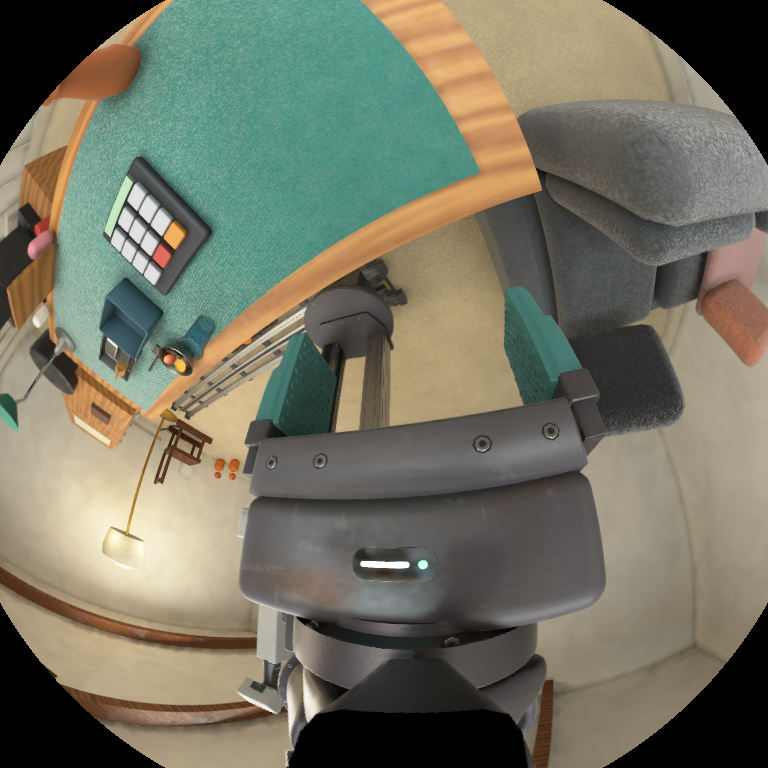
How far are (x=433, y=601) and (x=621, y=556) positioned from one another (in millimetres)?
2961

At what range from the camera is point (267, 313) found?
505mm

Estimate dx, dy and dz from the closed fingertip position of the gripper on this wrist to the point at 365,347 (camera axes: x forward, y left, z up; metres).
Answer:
(1.198, 0.105, 0.160)

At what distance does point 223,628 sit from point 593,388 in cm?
515.0

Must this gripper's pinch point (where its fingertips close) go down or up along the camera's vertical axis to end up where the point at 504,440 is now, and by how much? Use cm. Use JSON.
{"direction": "down", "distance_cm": 3.6}

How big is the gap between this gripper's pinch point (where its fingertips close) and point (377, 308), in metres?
1.073

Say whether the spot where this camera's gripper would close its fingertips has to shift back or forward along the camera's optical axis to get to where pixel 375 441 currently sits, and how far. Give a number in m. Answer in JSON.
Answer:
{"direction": "back", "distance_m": 0.059}

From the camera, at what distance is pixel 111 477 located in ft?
6.625

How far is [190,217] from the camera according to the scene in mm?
302

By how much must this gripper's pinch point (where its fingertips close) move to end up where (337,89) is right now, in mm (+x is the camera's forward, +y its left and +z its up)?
(60, 73, 361)

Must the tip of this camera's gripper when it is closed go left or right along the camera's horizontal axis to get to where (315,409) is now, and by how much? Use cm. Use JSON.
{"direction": "left", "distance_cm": 4.5}

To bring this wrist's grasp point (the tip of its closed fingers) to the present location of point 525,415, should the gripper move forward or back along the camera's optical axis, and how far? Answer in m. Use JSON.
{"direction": "back", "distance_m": 0.069}

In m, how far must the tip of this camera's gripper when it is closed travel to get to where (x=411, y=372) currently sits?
1.743

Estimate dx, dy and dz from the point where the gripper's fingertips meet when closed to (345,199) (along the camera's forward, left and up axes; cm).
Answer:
(19.9, 7.0, 25.1)

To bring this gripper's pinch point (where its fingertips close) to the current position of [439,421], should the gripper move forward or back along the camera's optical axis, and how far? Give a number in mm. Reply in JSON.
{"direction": "back", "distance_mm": 61}

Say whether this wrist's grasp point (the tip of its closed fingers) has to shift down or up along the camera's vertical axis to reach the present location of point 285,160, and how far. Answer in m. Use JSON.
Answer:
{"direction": "up", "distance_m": 0.299}

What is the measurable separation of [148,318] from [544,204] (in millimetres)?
1031

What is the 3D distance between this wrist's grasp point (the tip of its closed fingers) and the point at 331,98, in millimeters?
369

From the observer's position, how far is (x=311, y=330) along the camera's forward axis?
49.66 inches

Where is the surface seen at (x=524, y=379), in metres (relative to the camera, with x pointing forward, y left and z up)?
(0.099, -0.058, 0.002)
